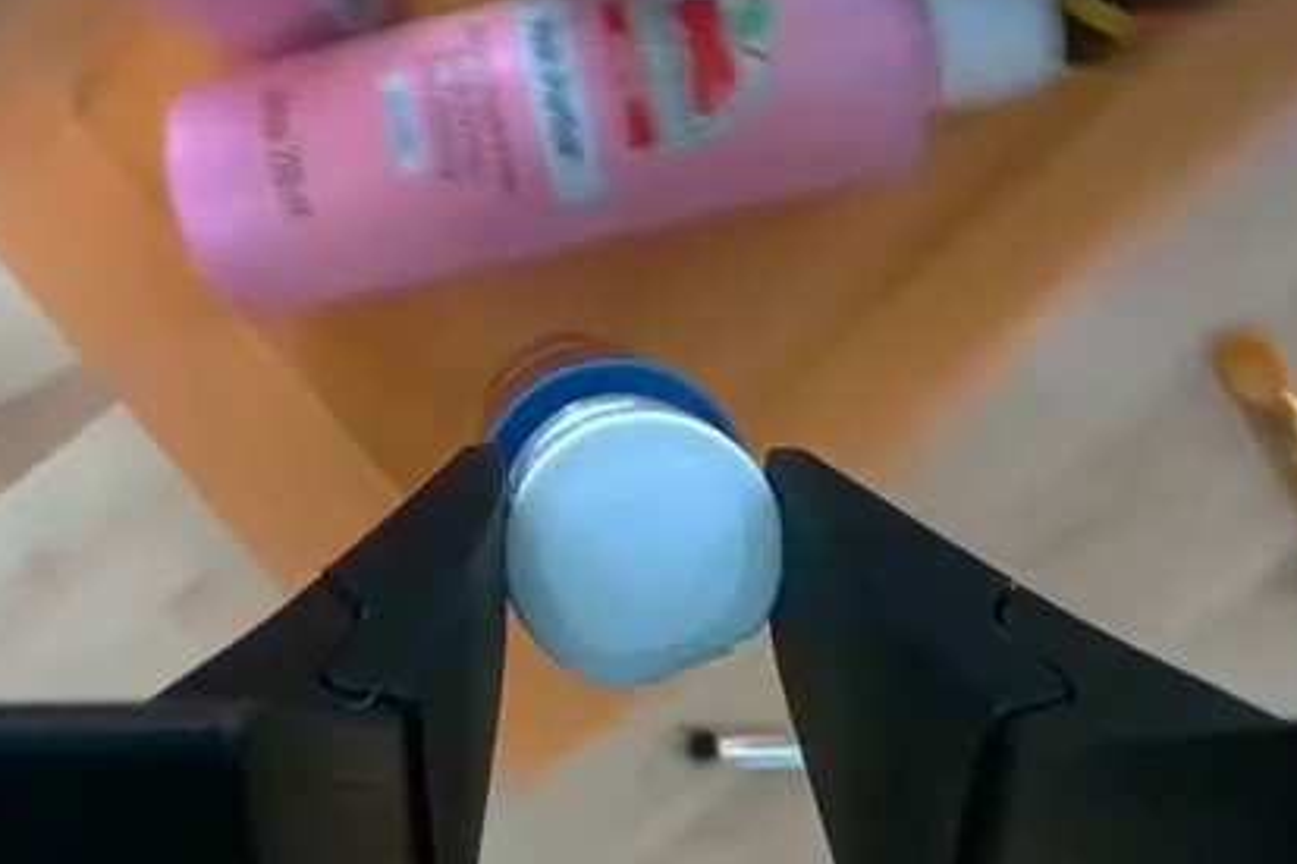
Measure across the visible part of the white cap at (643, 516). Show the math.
Physical size ~ 2.6 cm
Endpoints: (643, 400), (643, 683)
Apparent size = 683 - 400 = 283 px
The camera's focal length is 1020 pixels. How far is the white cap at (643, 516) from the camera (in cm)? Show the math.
Depth = focal length * physical size / apparent size = 1020 * 2.6 / 283 = 9.4 cm
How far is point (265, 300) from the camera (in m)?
0.191
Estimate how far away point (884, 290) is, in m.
0.221
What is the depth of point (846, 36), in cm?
17.3
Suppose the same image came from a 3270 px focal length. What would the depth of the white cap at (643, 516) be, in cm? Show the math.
Depth = focal length * physical size / apparent size = 3270 * 2.6 / 283 = 30.0 cm
